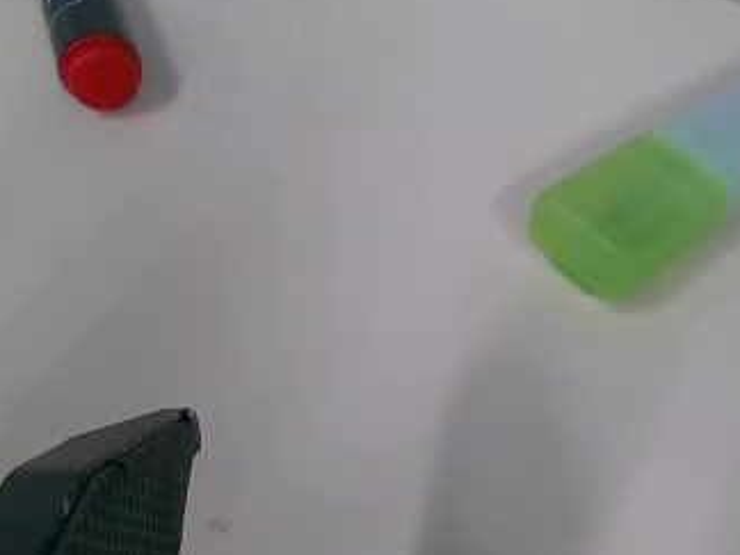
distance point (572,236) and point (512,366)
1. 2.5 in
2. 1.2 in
2
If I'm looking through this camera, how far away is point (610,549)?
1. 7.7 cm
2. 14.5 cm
2
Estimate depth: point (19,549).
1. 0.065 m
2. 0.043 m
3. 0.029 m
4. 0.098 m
1
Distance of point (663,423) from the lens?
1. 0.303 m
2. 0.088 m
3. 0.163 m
3
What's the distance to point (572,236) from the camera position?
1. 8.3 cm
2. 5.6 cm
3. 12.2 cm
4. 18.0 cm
4
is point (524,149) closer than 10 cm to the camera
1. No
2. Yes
1
